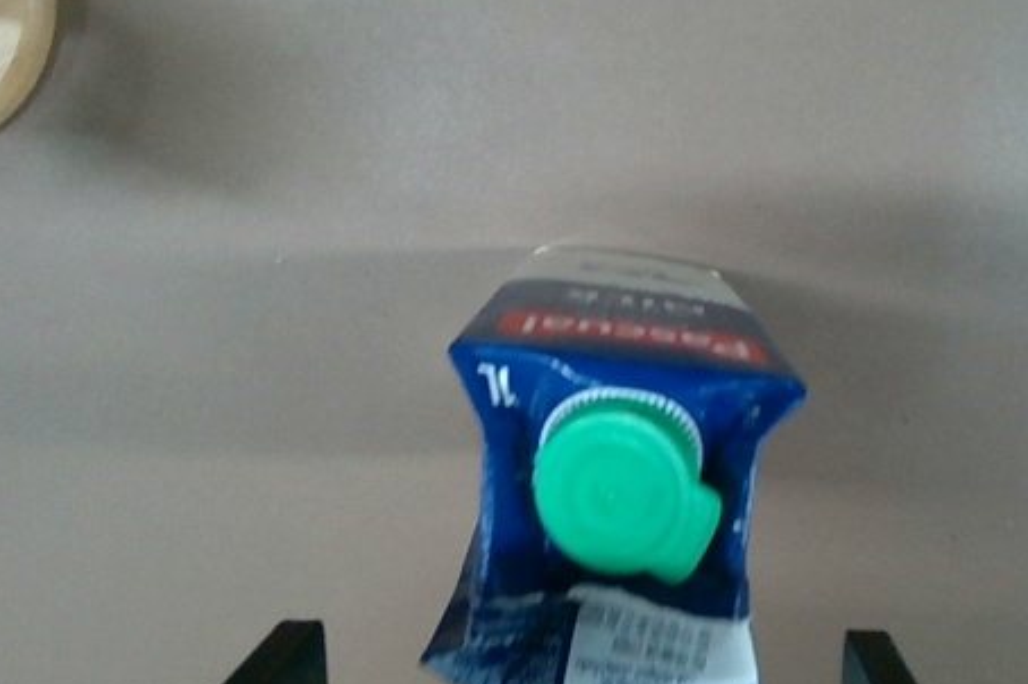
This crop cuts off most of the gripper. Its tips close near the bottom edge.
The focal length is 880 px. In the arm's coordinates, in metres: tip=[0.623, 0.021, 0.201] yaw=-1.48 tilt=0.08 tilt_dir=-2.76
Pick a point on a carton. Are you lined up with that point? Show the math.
Carton: at (612, 472)
Going straight down, the gripper lands at: (587, 663)
Error right in the picture ≈ 0.007 m
Error up in the picture ≈ 0.040 m
Picture right, in the arm's axes = (cos(yaw), sin(yaw)) = (cos(-1.48), sin(-1.48)) = (0.091, -0.996)
Picture up, in the arm's axes = (-sin(yaw), cos(yaw)) = (0.996, 0.091)
Move = error right × picture right + error up × picture up = 0.007 × (0.091, -0.996) + 0.040 × (0.996, 0.091) = (0.040, -0.003) m
Target = tip + move = (0.623, 0.021) + (0.040, -0.003) = (0.663, 0.018) m
Length of the move = √(0.040² + (-0.003)²) = 0.040 m
Lined up (within 0.02 m)? 0.040 ≥ 0.02, so no
